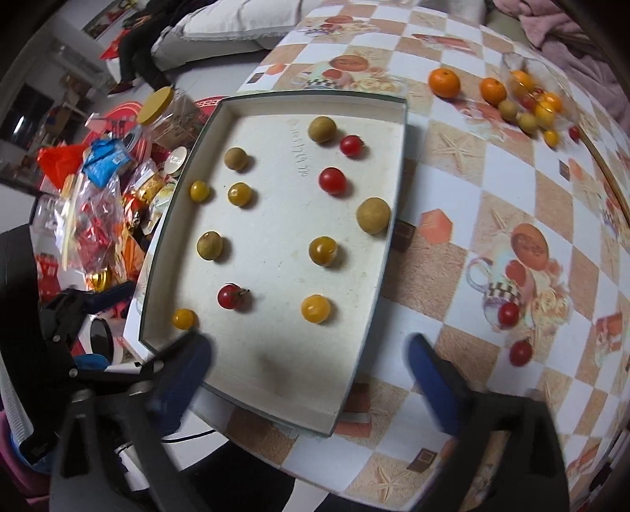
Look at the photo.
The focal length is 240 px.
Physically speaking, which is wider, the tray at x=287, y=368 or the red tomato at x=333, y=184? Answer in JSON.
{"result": "tray"}

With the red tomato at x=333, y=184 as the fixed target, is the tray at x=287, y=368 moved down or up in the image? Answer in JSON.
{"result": "up"}

